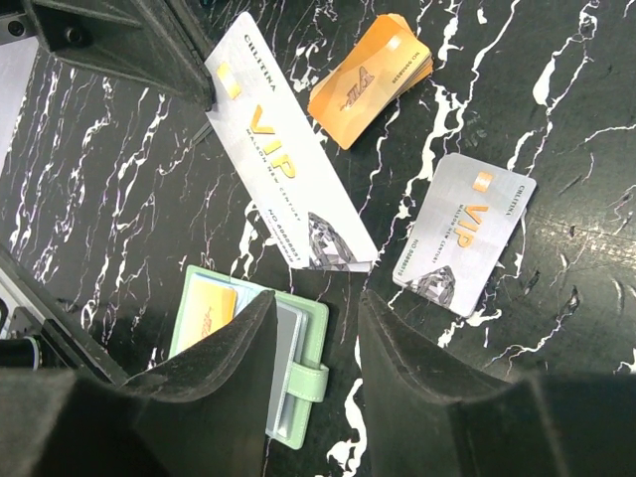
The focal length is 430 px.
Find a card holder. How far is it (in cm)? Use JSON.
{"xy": [307, 373], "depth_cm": 29.2}
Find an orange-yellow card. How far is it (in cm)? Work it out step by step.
Pixel: (387, 64)
Edge pixels: (320, 123), (414, 36)
Size in pixels = sqrt((414 - 320)^2 + (123 - 36)^2) = 128 px
Real size ≈ 8.7 cm
Depth = focal length * real size / size in pixels = 430 * 8.7 / 128 = 29.2 cm
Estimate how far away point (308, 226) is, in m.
0.157
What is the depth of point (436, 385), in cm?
7.1
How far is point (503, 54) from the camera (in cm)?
26.0
